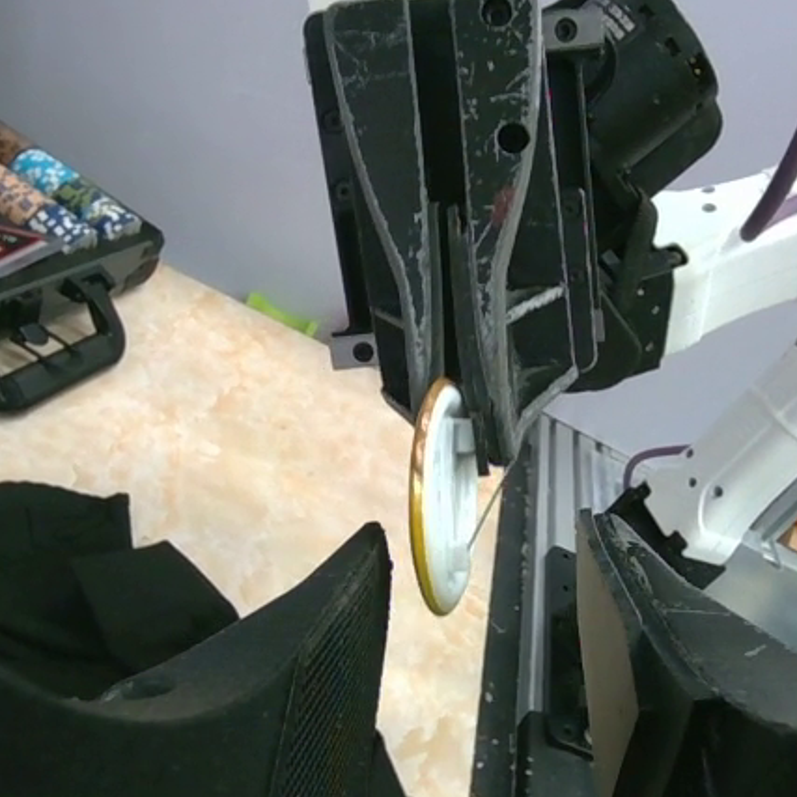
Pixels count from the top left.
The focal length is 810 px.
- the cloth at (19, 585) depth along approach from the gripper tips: 120 mm
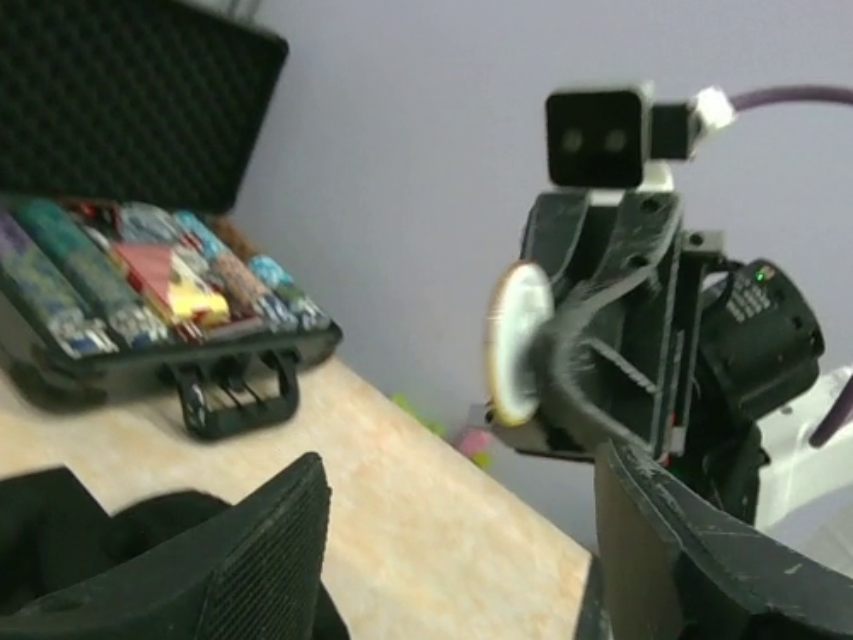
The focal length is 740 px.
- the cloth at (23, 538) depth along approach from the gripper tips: 102 mm
